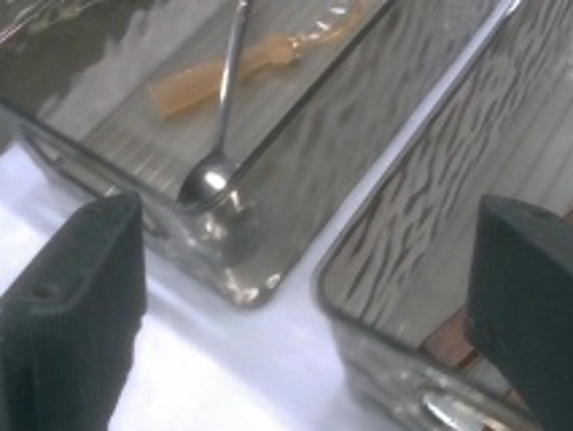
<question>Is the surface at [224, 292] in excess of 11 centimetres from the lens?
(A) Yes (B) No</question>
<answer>(A)</answer>
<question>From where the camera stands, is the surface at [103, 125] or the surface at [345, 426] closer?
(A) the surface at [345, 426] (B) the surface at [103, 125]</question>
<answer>(A)</answer>
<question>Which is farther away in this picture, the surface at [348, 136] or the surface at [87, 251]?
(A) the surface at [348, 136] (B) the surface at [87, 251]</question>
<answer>(A)</answer>
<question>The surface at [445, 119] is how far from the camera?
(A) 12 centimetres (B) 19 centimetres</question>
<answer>(B)</answer>
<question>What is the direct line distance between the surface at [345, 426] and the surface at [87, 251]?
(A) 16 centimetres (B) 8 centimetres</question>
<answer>(A)</answer>
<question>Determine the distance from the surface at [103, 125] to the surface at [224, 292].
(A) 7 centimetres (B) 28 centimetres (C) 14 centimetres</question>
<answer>(C)</answer>
